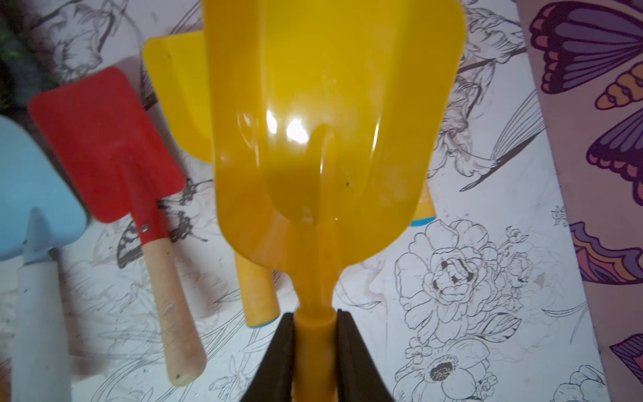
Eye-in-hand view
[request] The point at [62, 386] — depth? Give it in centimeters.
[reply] Approx. 14.8 cm
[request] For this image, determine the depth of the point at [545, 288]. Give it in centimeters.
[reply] Approx. 22.3 cm
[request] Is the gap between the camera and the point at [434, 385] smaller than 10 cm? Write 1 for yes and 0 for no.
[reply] 0
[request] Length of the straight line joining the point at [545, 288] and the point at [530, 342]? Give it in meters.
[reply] Approx. 0.052 m
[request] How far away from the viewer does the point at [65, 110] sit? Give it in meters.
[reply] Approx. 0.153 m
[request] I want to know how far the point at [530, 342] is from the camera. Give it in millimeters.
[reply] Approx. 222 mm
